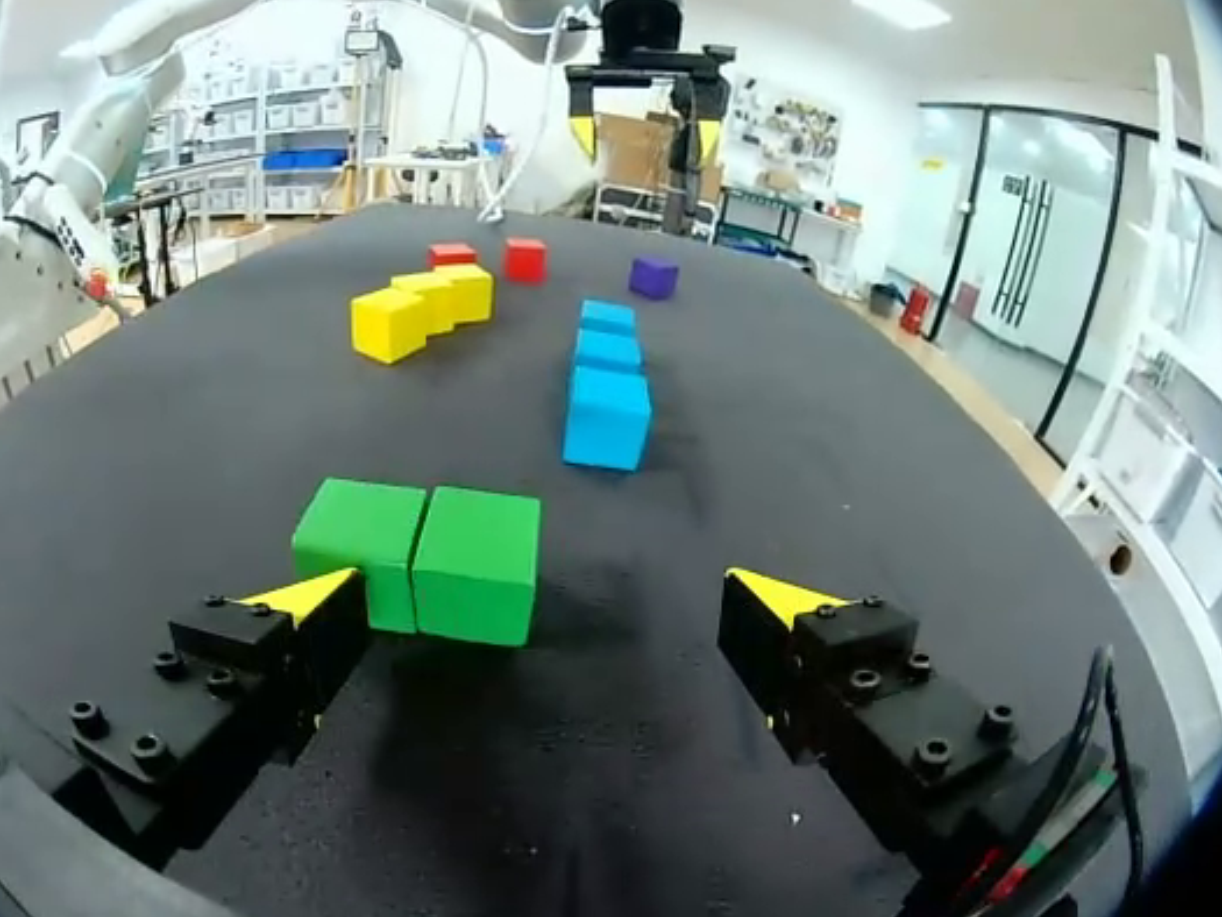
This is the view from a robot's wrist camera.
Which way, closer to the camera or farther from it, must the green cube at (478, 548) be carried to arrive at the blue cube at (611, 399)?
Farther.
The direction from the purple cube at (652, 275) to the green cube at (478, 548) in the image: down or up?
Down.
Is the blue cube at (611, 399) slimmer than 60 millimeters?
Yes.
